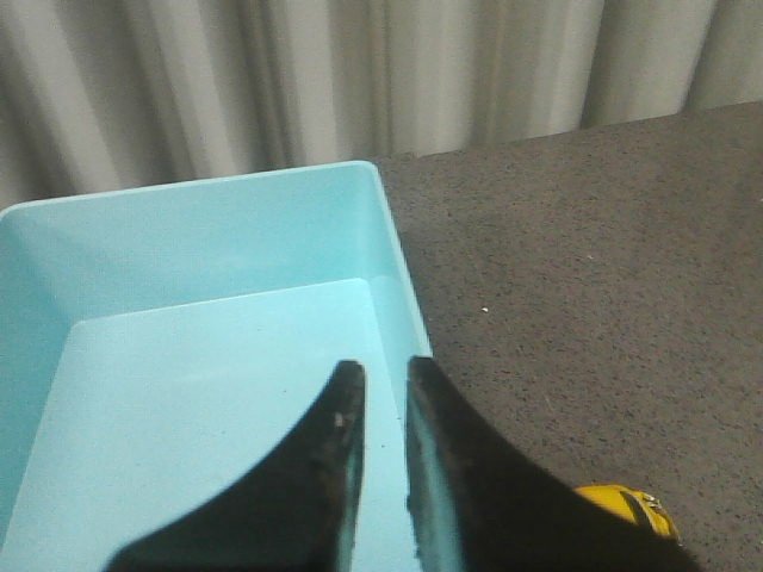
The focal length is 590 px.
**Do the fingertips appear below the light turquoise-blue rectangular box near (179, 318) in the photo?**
yep

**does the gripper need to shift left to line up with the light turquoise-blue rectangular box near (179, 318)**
yep

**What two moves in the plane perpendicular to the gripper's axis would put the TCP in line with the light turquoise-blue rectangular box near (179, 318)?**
left by 5.5 inches / down by 4.4 inches

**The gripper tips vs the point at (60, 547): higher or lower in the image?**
higher

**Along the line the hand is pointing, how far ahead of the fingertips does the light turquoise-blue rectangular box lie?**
11.1 inches

